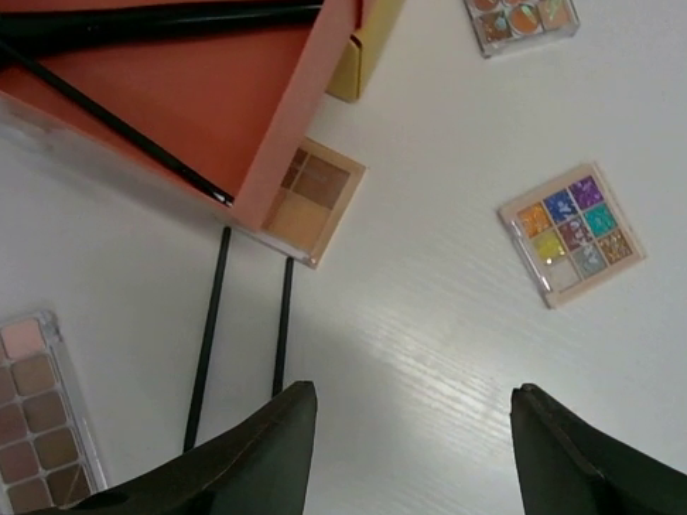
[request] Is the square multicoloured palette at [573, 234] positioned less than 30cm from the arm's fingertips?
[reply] yes
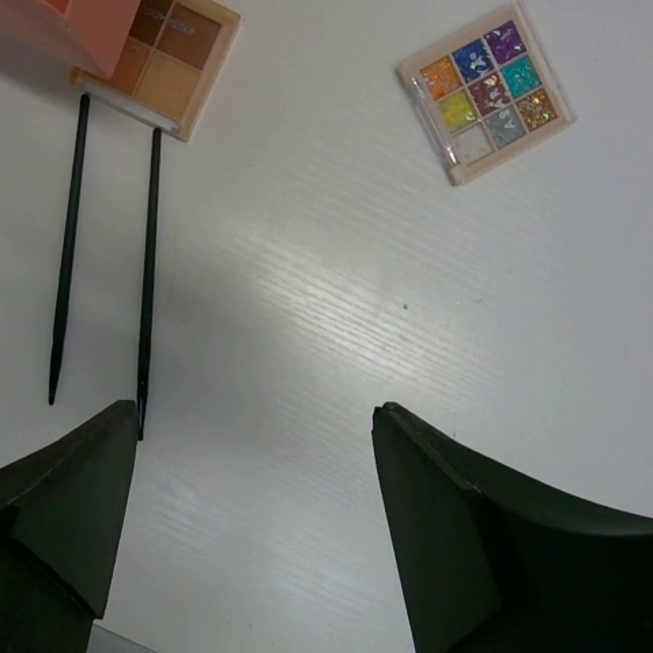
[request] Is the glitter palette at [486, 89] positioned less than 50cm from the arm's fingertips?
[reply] yes
